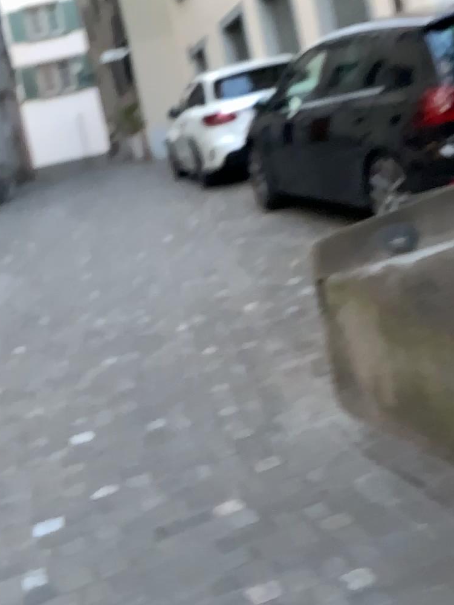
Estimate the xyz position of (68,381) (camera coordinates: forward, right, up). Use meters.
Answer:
(4.51, -0.73, -0.36)

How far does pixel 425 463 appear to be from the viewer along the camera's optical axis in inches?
118

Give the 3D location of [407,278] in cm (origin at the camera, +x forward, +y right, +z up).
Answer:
(307, 56, 8)

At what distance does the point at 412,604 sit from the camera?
7.83 ft

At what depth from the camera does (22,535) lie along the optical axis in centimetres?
311

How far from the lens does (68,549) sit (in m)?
2.97

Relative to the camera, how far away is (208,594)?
259 centimetres

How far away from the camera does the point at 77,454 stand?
12.0ft

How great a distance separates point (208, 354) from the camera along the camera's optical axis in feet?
14.5

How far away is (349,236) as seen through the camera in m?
3.33

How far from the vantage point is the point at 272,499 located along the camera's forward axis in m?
3.00
